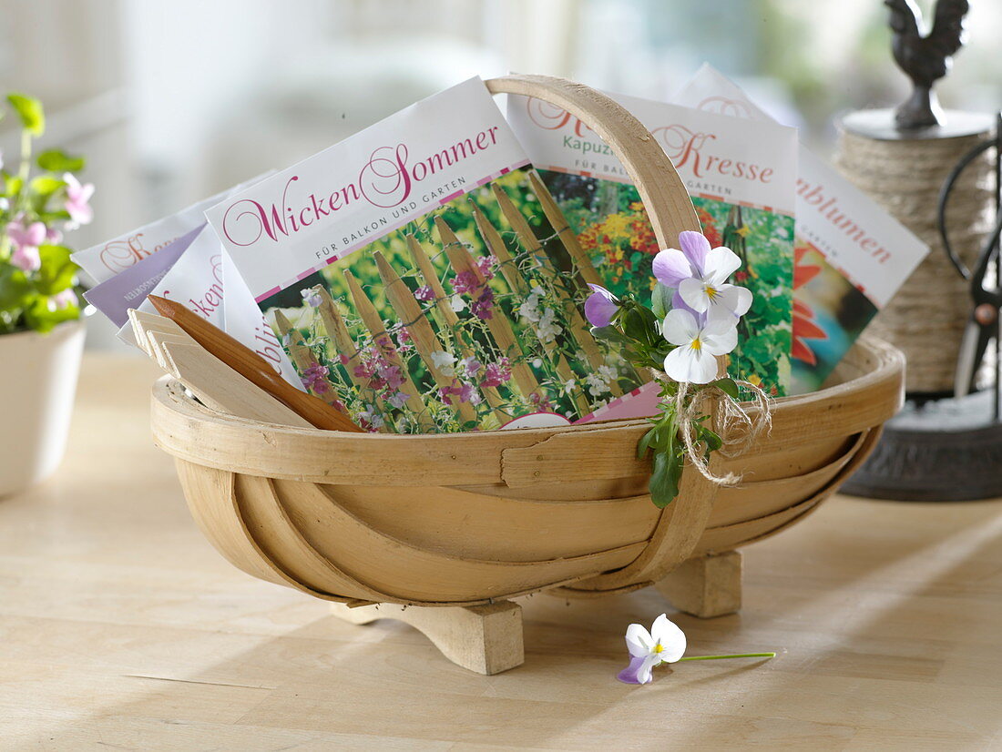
**How wide must the gripper open to fit around the wooden trug basket?**
It's about 25.6 centimeters across.

**What's the physical length of the rope-wrapped cylinder?**
That's around 12.8 centimeters.

**Edge to edge, how wide is the twine bow?**
Approximately 3.6 centimeters.

**Edge to edge, how wide is the seed packet with trellis photo located at column 423, row 277?**
Roughly 12.6 centimeters.

**Who's closer to the camera, the twine bow or the rope-wrapped cylinder?**
Should be the twine bow.

